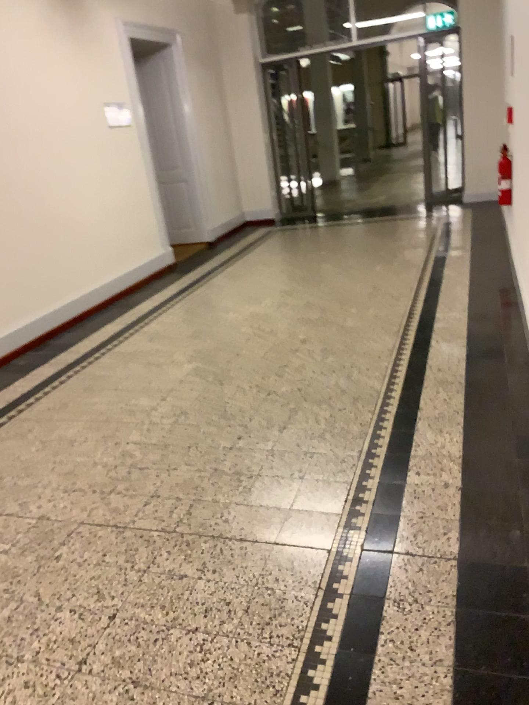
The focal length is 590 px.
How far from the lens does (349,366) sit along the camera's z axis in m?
3.41

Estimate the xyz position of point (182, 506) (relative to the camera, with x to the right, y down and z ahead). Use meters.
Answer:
(-0.32, 0.64, 2.33)

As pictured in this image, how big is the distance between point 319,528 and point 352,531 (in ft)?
0.38

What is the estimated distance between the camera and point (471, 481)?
87.6 inches

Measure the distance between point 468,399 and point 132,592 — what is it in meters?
1.77

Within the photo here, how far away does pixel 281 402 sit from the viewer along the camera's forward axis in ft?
10.2

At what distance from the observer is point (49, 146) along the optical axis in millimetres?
4797

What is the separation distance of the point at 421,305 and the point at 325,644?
2.96 m

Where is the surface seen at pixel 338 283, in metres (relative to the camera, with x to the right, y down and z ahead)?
(0.64, -0.52, 4.98)

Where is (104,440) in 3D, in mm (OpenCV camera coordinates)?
(-794, 480, 2959)

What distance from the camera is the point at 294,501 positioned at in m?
2.28

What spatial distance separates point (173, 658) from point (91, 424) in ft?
5.59

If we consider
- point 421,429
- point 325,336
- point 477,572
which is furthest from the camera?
point 325,336

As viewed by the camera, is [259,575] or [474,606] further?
[259,575]

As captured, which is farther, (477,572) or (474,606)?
(477,572)

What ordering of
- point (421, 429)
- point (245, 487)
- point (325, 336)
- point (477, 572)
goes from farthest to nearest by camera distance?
1. point (325, 336)
2. point (421, 429)
3. point (245, 487)
4. point (477, 572)

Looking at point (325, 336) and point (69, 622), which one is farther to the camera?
point (325, 336)

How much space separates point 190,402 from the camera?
324 cm

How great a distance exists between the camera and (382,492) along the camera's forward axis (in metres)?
2.28

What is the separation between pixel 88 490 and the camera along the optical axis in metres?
2.54

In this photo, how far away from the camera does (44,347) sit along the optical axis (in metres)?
4.50

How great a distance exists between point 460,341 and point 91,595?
2.54m

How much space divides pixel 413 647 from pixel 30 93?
4.63 meters
